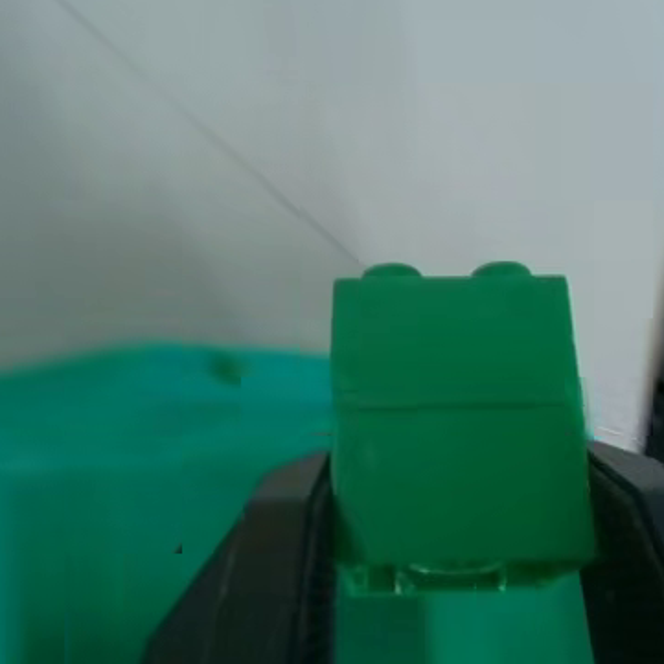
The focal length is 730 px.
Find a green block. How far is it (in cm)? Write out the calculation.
Pixel: (457, 387)
Opposite edges: (454, 277), (466, 588)
Size in pixels = √((466 − 454)² + (588 − 277)²) = 311 px
Actual size ≈ 4.0 cm
Distance = focal length × actual size / size in pixels = 730 × 4.0 / 311 = 9.4 cm
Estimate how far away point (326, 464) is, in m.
0.09
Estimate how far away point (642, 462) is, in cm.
8.6
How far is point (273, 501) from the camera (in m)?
0.08
